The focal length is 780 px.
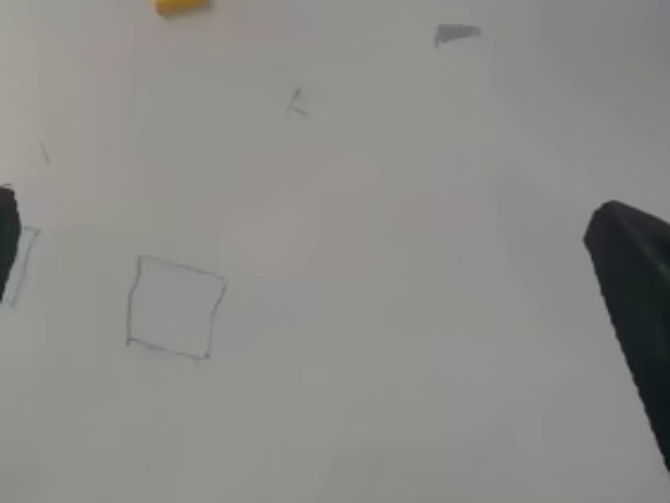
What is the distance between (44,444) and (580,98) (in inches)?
14.51

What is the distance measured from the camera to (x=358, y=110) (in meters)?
0.46

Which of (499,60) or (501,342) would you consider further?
(499,60)

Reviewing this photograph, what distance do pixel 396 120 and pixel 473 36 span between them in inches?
2.83

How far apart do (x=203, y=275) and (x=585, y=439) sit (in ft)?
0.76

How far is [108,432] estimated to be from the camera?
40.7 cm

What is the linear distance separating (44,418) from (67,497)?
44 mm

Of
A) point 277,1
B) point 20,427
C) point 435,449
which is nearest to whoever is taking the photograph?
point 20,427

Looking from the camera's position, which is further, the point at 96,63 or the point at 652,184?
the point at 652,184

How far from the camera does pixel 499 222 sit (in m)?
0.46

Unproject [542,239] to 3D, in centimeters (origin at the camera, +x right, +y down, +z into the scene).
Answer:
(11.8, -0.7, 46.4)

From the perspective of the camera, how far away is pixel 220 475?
1.354 ft

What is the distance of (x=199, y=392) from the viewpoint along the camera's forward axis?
1.373ft

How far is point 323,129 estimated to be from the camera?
1.493 ft

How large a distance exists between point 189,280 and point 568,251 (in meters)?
0.22

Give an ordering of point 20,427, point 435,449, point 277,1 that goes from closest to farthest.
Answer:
point 20,427 → point 435,449 → point 277,1

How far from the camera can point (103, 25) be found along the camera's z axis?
0.45m

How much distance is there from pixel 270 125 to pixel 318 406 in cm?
16.3

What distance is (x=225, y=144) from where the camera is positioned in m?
0.44

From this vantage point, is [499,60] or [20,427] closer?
[20,427]

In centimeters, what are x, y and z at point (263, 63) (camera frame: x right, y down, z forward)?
(-4.3, -11.1, 45.6)

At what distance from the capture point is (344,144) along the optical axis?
0.46m

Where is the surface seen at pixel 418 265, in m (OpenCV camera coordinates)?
(0.046, 0.008, 0.450)
